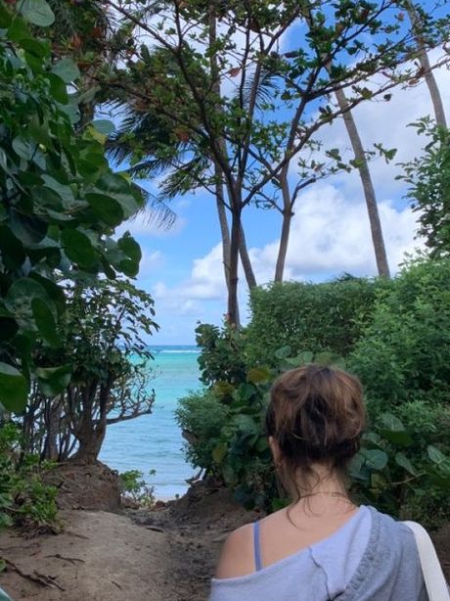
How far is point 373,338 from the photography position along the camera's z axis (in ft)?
18.3

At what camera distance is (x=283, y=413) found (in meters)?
1.98

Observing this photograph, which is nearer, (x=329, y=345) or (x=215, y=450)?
(x=215, y=450)

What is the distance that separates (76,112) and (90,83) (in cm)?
749

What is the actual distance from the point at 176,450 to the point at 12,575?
92.4ft

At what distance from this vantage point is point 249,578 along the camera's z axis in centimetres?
181

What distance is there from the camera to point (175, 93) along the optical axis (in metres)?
9.91

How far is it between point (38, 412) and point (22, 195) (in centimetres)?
758

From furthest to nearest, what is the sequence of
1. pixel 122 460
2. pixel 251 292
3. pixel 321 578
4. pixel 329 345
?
pixel 122 460 > pixel 251 292 > pixel 329 345 > pixel 321 578

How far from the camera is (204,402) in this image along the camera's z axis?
8.61m

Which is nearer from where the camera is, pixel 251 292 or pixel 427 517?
pixel 427 517

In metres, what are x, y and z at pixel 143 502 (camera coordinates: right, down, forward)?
(-1.19, 2.95, 12.10)

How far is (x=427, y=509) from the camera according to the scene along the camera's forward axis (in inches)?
201

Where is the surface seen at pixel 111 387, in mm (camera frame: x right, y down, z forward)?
(-1329, 1013, 9721)

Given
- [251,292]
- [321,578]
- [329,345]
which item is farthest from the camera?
[251,292]

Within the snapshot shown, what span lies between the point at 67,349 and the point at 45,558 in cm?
330

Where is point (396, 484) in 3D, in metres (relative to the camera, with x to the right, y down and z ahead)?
(0.93, 0.99, 4.44)

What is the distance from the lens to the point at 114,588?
5625 mm

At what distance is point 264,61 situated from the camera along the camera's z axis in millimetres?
9702

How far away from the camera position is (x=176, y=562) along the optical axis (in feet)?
21.4

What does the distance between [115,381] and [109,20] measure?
5.01 meters

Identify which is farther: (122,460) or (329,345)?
(122,460)

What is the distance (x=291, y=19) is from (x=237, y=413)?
18.6ft
